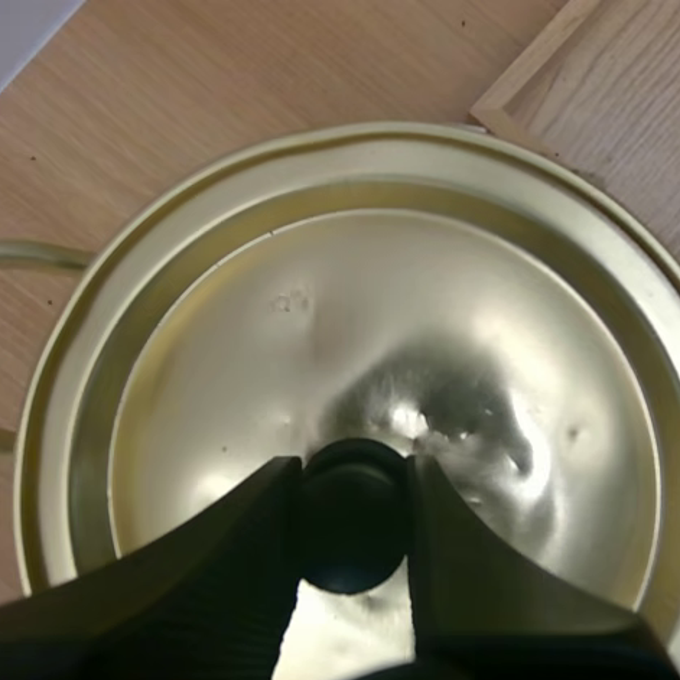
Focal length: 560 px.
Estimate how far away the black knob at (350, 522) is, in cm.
11.8
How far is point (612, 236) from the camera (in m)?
0.127
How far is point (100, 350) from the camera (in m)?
0.134
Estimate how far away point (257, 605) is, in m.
0.096
